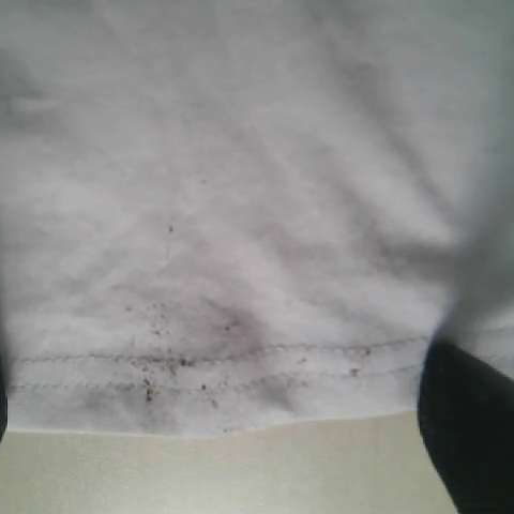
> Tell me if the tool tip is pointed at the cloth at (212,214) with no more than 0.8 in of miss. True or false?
false
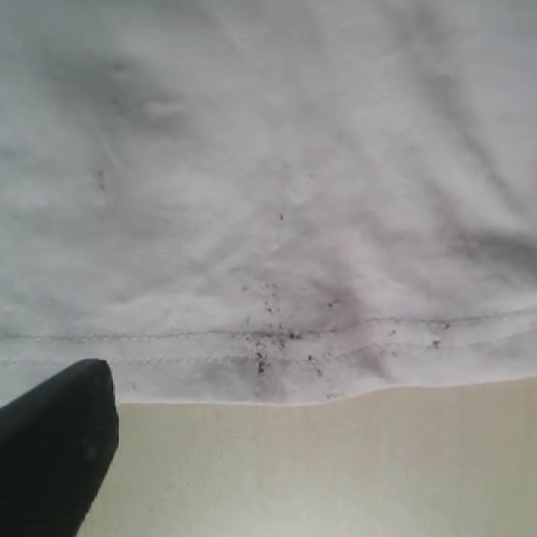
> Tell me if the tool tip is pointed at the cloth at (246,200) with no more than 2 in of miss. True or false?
true
